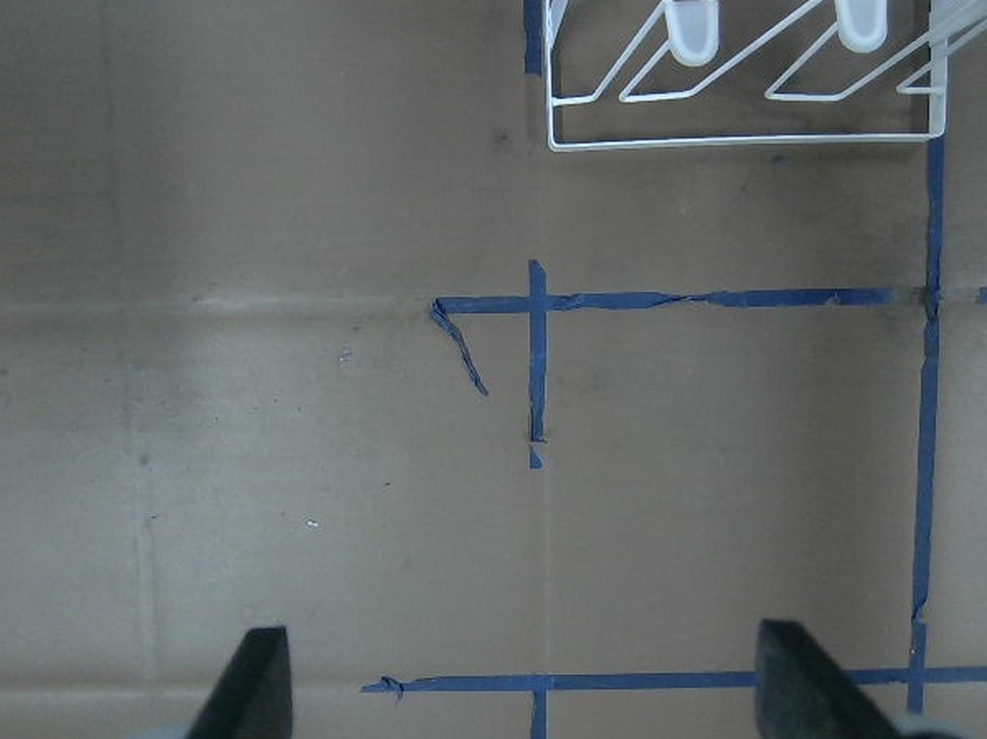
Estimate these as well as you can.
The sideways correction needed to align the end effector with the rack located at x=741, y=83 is 0.151 m right.
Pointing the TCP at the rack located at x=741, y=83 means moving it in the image up.
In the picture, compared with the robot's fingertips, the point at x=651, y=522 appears higher.
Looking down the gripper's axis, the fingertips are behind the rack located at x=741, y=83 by 0.314 m.
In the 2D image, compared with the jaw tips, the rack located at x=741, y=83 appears higher.
